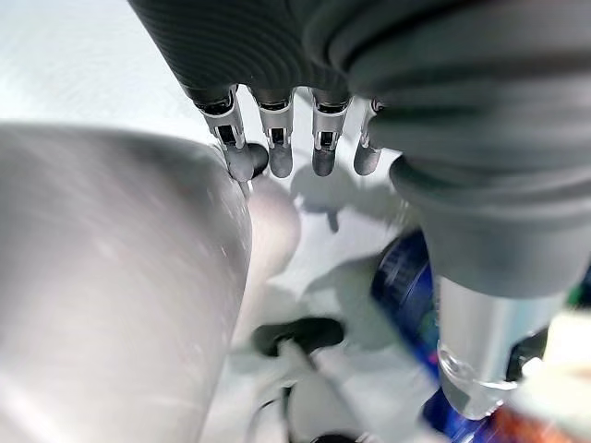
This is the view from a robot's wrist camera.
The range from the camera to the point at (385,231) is 62.5 cm.
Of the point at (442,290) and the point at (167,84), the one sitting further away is the point at (167,84).
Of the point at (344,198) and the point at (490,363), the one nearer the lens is the point at (490,363).
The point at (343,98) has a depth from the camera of 12.1 cm.
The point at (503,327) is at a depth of 6.6 cm.
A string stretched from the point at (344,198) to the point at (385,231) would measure 11.4 cm.
